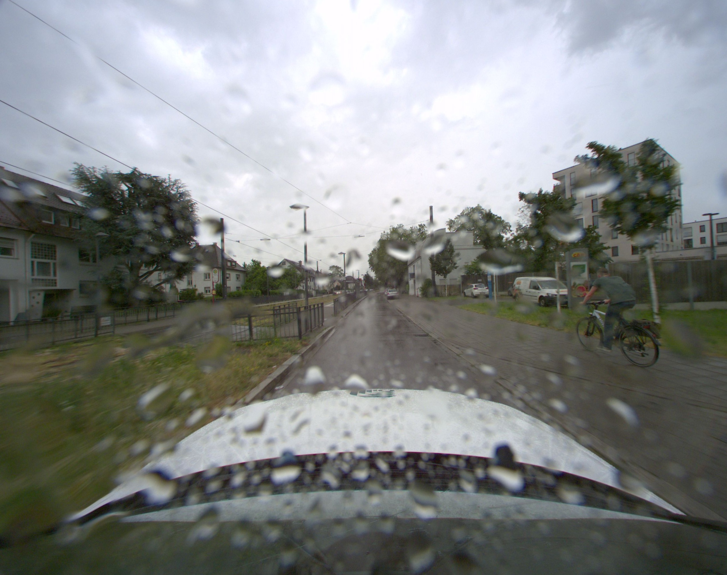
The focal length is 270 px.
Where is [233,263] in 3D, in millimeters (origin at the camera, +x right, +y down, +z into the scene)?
(-30611, -5042, 61447)

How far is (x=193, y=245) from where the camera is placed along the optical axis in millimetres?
29019

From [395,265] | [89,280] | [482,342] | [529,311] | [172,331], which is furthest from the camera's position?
[395,265]

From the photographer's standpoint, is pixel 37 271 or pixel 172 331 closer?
pixel 172 331

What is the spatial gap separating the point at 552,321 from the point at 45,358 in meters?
15.1

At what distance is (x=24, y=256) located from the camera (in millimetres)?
19270

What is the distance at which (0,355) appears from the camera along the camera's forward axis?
25.3ft

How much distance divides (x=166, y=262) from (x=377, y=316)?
21.5 m

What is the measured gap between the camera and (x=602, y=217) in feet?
26.0

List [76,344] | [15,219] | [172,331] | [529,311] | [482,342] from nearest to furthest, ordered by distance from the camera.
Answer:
[482,342]
[76,344]
[172,331]
[529,311]
[15,219]

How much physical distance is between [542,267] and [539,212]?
2581cm

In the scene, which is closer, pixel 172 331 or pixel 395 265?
pixel 172 331

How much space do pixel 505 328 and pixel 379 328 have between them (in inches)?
175

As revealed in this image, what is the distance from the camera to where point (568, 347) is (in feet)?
19.9

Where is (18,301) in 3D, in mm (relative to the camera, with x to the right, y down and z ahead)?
(-24387, 1044, 18971)

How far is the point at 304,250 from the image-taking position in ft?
32.6

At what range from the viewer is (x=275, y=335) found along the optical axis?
7384mm

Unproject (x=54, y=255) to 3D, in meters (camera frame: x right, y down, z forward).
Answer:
(-24.59, -2.31, 21.28)

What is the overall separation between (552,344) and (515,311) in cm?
641

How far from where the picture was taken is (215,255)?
57.8m

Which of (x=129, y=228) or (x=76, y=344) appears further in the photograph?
(x=129, y=228)

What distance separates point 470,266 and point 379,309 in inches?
698

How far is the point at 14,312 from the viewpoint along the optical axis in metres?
18.9
